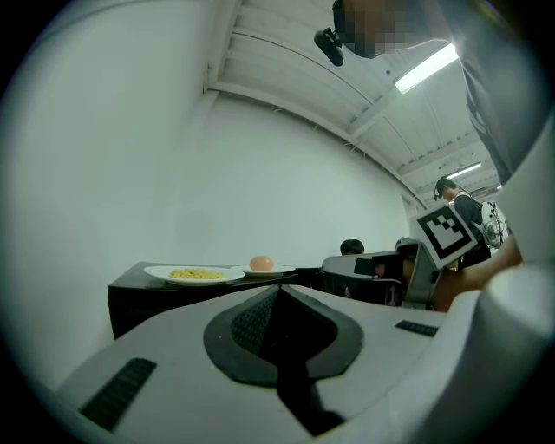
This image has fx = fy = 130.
The bun @ (262, 263) appears at a camera distance of 11 in.
From where the picture was taken, the surface at (345, 139) is about 63 in away.
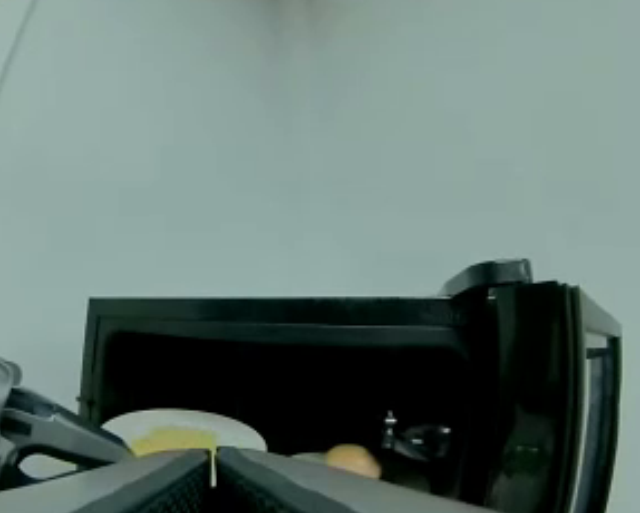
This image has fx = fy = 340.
The surface at (186, 275) appears at a camera distance of 33 in.
From where the picture was taken, the surface at (449, 228) is about 36 in away.
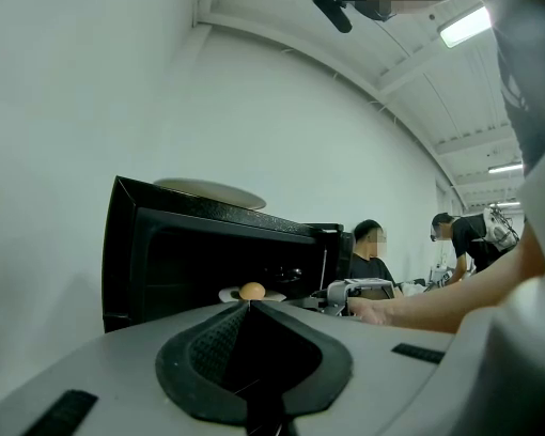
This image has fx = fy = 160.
The surface at (252, 86) appears at a camera distance of 39 in.
From where the picture was taken, the surface at (363, 139) is about 55 in away.
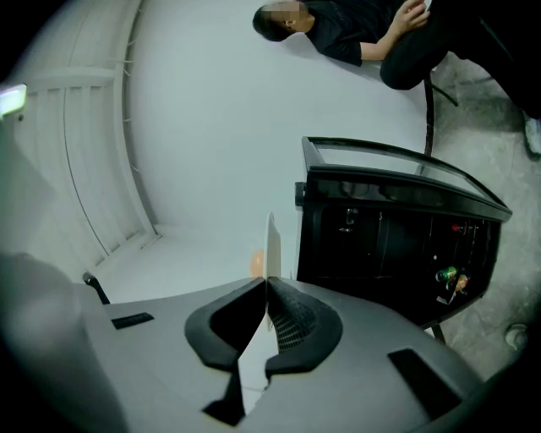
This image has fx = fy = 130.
The surface at (177, 249) appears at a camera distance of 44 in.
From where the picture was taken, the surface at (214, 247) is about 46 in away.
